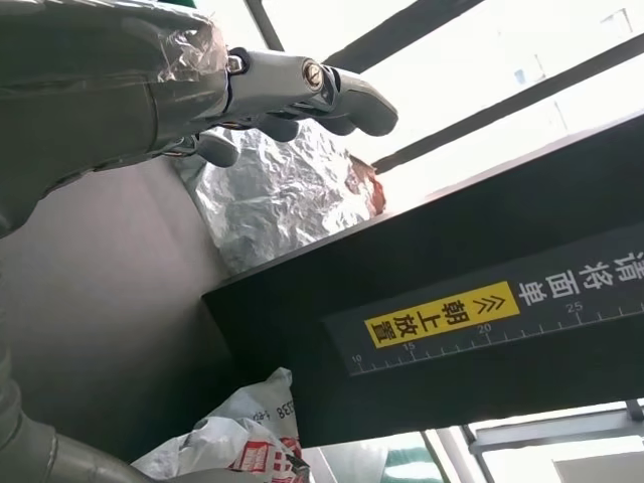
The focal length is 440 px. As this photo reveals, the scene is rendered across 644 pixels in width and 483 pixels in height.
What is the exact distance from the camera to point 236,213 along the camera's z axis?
1.295 ft

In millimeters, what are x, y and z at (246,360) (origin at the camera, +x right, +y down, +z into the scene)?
(-60, 94, 337)

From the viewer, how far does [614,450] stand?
2152 mm

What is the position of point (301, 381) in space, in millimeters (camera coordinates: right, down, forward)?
(-16, 105, 322)

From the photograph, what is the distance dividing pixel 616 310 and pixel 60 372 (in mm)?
294

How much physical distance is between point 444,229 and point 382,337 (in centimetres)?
8.2

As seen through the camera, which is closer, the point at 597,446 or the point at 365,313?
the point at 365,313

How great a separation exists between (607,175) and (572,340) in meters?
0.091

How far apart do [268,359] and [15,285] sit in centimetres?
17.9

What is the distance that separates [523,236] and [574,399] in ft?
0.326

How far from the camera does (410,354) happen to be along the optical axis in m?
0.285

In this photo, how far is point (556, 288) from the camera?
0.243 meters

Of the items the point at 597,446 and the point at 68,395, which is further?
the point at 597,446

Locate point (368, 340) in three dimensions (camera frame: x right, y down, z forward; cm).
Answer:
(3.1, 6.6, 29.3)

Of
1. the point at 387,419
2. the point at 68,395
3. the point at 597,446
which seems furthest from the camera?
the point at 597,446

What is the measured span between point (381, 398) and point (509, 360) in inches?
3.47

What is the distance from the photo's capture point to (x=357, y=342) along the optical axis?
0.296 metres

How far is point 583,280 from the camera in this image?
0.237m

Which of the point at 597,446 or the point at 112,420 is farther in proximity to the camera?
the point at 597,446

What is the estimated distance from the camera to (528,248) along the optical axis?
9.57 inches

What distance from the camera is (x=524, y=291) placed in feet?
0.819

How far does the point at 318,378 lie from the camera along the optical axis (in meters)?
0.316

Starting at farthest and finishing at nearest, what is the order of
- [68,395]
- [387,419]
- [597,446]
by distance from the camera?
[597,446], [387,419], [68,395]
